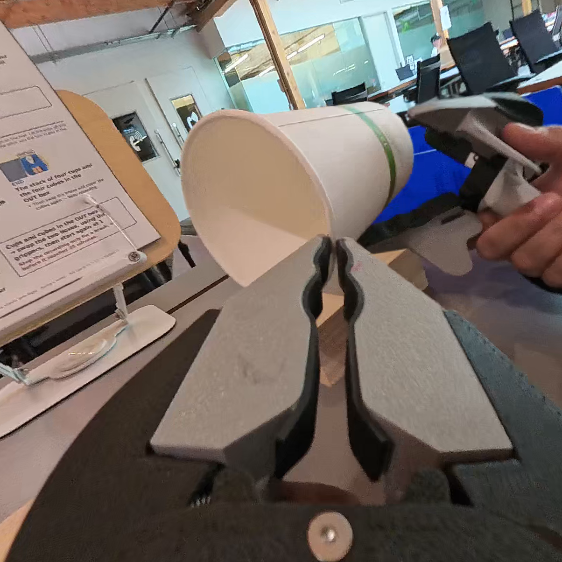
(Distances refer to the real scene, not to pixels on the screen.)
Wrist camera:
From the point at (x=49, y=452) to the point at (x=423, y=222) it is 39.1 centimeters.
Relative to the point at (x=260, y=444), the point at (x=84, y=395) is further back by 39.3 centimeters.
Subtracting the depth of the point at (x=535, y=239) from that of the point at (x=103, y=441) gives -13.9 centimeters.
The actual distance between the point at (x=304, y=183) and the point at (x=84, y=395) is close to 40.5 centimeters.
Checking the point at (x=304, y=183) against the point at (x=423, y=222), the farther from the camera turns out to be the point at (x=423, y=222).
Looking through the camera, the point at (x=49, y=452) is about 38.5 centimeters away.
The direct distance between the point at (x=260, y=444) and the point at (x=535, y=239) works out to 22.0 centimeters.
